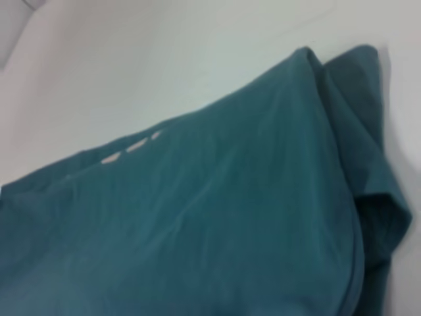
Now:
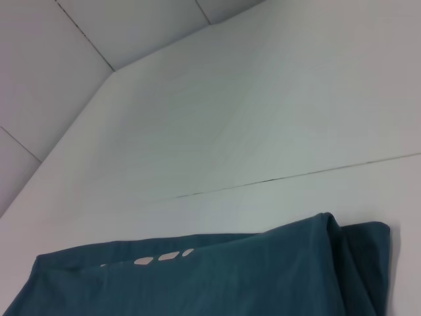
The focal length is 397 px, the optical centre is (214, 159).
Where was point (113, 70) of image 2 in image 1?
[33, 9]
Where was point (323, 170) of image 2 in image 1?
[254, 50]
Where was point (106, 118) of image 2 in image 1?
[33, 60]
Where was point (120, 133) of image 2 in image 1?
[48, 71]
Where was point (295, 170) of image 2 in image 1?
[226, 57]
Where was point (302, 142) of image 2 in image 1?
[231, 28]
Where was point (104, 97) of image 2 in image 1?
[28, 40]
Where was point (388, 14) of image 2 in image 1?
out of view
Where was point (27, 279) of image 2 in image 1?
out of view
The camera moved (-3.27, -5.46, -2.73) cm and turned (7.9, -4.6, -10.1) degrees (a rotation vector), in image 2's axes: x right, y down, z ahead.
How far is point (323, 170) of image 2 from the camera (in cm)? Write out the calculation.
In image 1: (254, 50)
Lens distortion: small
Without the rotation = (254, 50) rotated by (-7.9, 4.6, 10.1) degrees = (299, 117)
Parallax in y = 117 - 170 = -53 px
Pixels from centre = 117 - 159 = -42 px
Depth = (focal length * move down - pixels from centre * move ahead) / parallax = (397 * (-5.46) - (-42) * (-2.73)) / (-53) = (-2167.62 - 114.66) / (-53) = -2282.28 / (-53) = 43.1 cm
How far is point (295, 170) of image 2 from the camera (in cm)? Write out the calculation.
In image 1: (226, 57)
Lens distortion: small
Without the rotation = (226, 57) rotated by (-7.9, 4.6, 10.1) degrees = (270, 119)
Parallax in y = 119 - 170 = -51 px
Pixels from centre = 119 - 159 = -40 px
Depth = (focal length * move down - pixels from centre * move ahead) / parallax = (397 * (-5.46) - (-40) * (-2.73)) / (-51) = (-2167.62 - 109.2) / (-51) = -2276.82 / (-51) = 44.6 cm
